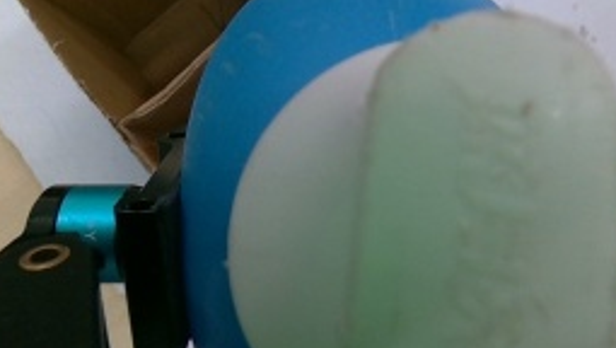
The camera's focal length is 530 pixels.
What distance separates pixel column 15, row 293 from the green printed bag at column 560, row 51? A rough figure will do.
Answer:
I'd need a view that shows the green printed bag, and this one doesn't.
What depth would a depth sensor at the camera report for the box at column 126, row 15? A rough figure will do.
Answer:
Depth: 15 inches.
